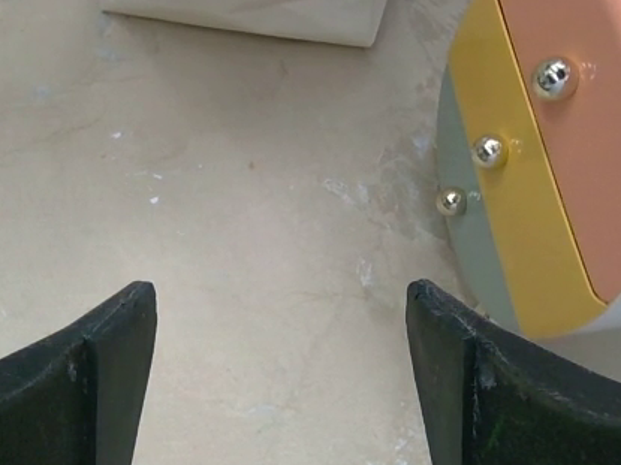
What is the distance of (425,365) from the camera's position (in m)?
0.13

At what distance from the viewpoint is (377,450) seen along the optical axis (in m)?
0.43

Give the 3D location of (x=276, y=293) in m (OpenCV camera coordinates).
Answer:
(-0.027, 0.048, 0.462)

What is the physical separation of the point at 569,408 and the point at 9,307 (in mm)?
451

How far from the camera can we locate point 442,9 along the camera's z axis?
1.933 ft

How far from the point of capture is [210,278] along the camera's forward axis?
0.46 m

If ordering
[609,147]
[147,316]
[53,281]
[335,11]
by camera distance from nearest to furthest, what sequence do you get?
[147,316] → [609,147] → [53,281] → [335,11]

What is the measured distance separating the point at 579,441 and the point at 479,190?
0.36 metres

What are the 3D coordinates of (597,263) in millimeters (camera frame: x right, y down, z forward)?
(142, 16, 295)

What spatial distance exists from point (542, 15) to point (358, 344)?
25.9cm

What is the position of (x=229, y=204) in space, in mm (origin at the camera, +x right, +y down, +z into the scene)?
(-67, -24, 487)

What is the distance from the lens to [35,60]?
0.52 metres

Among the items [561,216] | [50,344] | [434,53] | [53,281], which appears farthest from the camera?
[434,53]

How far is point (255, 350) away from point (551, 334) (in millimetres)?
209

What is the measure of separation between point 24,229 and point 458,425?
438 mm

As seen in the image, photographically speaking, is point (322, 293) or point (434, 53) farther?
point (434, 53)

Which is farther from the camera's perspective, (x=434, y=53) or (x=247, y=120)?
(x=434, y=53)

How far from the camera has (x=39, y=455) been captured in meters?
0.08

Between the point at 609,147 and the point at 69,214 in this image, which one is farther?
the point at 69,214

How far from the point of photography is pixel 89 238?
463mm

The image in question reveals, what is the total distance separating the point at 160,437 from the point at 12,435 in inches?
14.61

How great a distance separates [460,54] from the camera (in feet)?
1.37

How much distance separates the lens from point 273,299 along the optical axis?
460 millimetres
